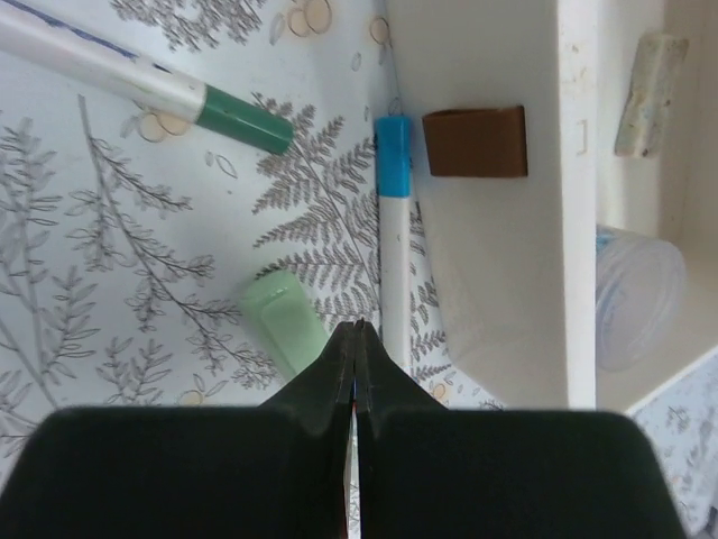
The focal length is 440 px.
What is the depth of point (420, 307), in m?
0.21
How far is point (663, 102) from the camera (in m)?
0.21
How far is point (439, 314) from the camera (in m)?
0.22
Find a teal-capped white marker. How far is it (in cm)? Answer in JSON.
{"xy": [36, 36], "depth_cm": 11.4}
